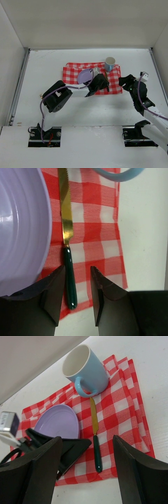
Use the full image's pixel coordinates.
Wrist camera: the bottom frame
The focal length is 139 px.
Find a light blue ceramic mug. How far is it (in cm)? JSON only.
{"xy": [84, 367], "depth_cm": 27.4}
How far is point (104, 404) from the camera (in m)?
0.330
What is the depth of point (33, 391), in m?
0.599
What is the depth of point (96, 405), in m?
0.347
